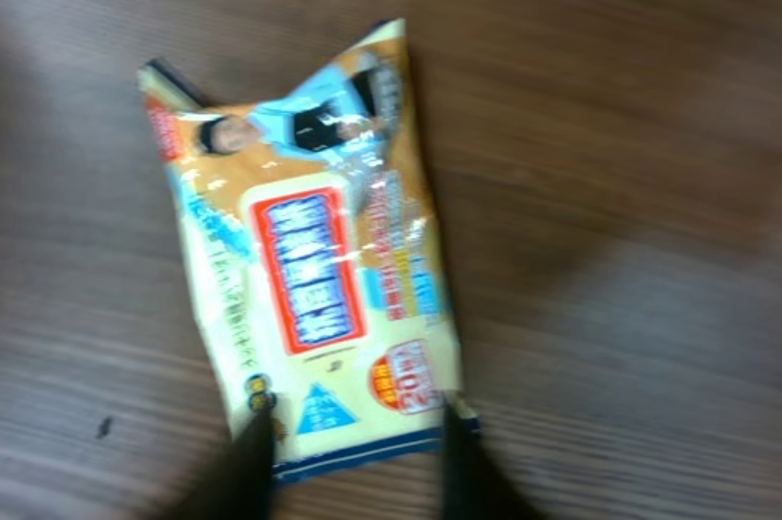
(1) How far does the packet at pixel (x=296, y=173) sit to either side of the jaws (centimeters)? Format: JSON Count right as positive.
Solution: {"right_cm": -2.8}
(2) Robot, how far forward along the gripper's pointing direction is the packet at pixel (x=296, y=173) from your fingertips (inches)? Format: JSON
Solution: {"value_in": 6.3}
